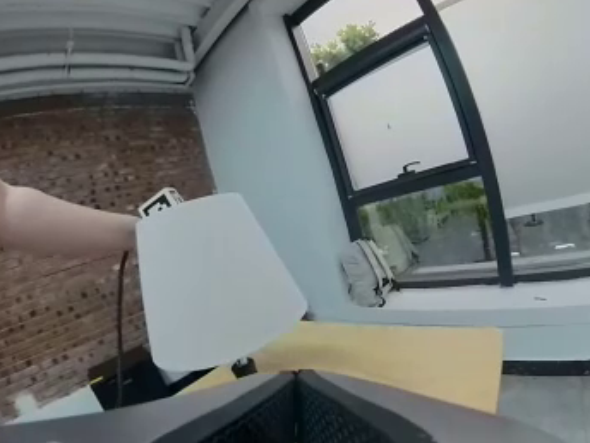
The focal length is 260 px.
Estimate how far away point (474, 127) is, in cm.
112.0
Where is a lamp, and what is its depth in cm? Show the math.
Pixel: (218, 292)
Endpoints: (196, 199), (236, 359)
Size in pixels = √((236 − 196)² + (359 − 199)²) = 165 px
Real size ≈ 17.3 cm
Depth = focal length × real size / size in pixels = 260 × 17.3 / 165 = 27.3 cm
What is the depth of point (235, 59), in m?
1.787
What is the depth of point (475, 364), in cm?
35.6
